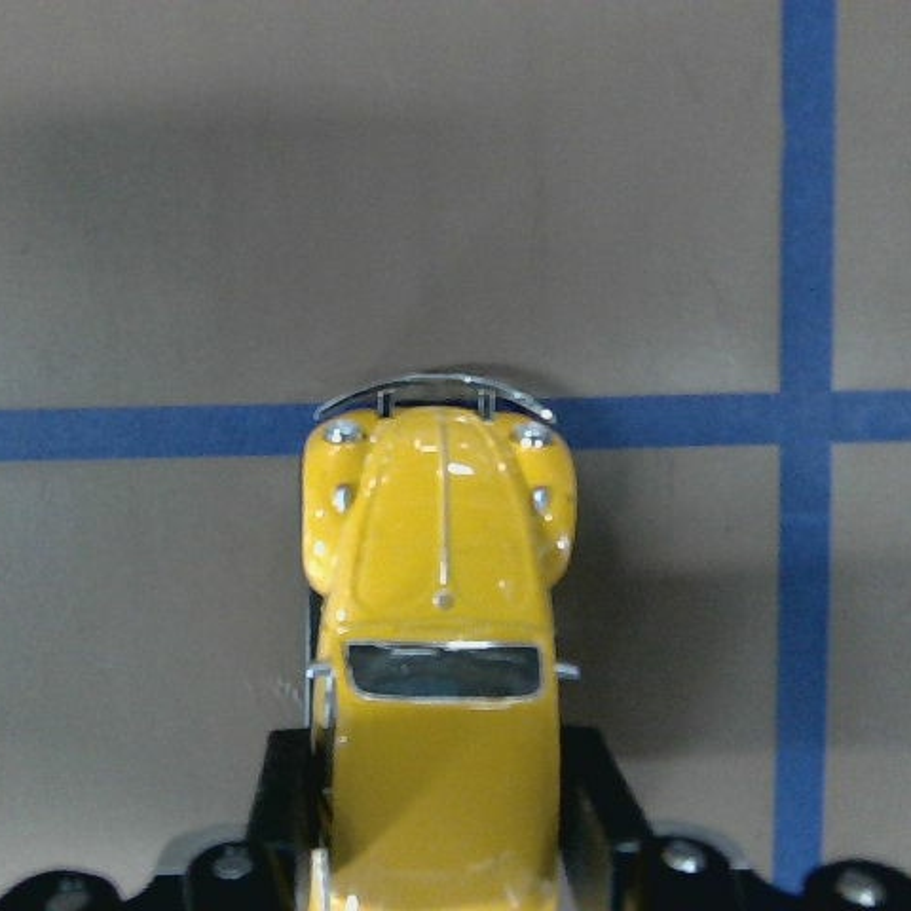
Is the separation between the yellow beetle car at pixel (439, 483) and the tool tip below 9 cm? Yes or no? Yes
